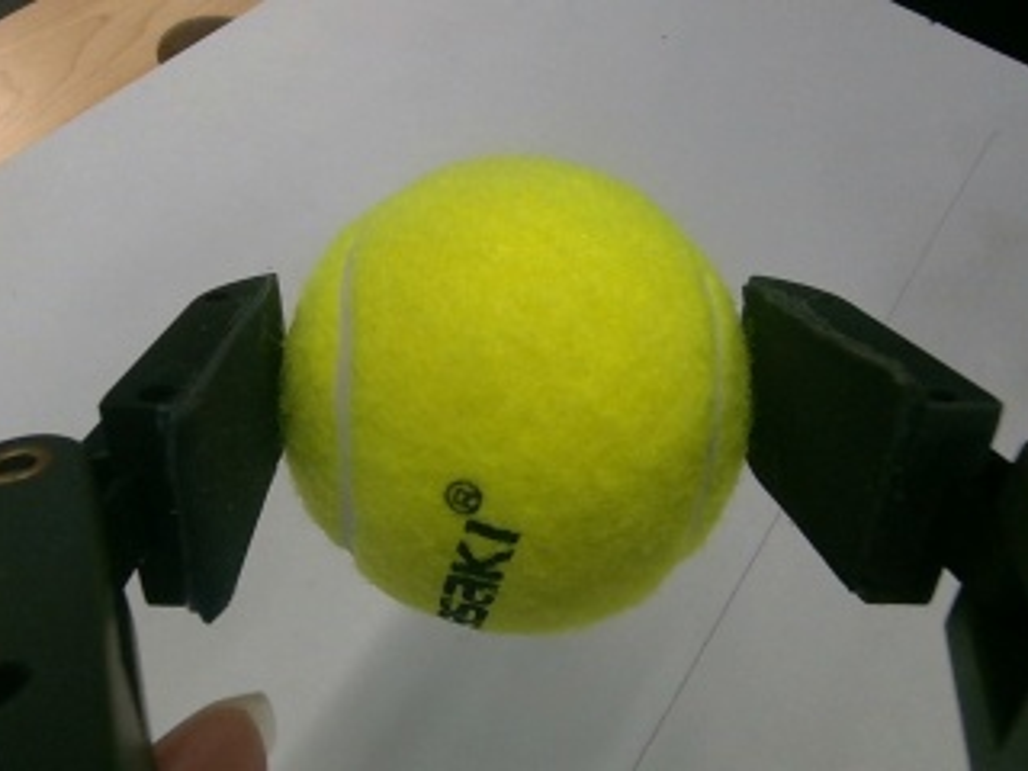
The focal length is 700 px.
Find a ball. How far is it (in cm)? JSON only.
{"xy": [515, 393], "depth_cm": 8.3}
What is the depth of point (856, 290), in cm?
27.1
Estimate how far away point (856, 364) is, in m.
0.08
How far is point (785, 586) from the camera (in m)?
0.21
